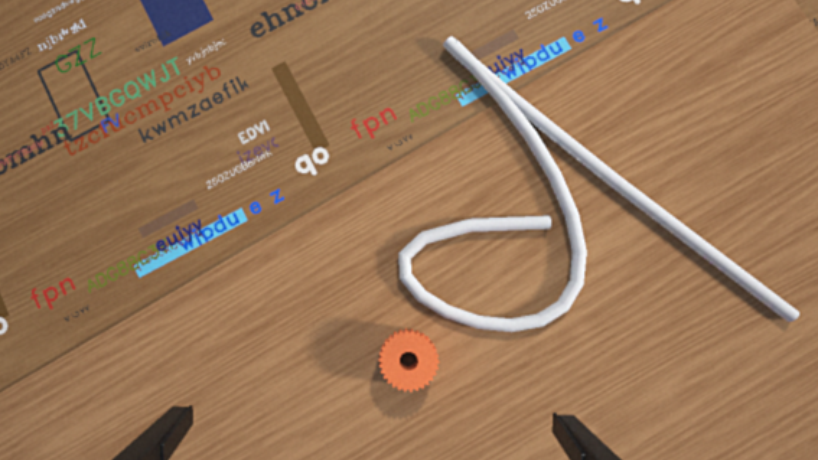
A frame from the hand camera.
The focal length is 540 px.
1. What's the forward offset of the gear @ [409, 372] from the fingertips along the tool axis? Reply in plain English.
Around 3.1 in forward.
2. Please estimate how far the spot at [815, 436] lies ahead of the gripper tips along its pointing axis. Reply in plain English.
3.1 in along the approach axis.
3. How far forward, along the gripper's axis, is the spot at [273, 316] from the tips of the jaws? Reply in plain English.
It's 3.9 in.
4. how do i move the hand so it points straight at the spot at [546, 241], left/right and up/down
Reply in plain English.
2.8 in to the right and 1.1 in up should do it.
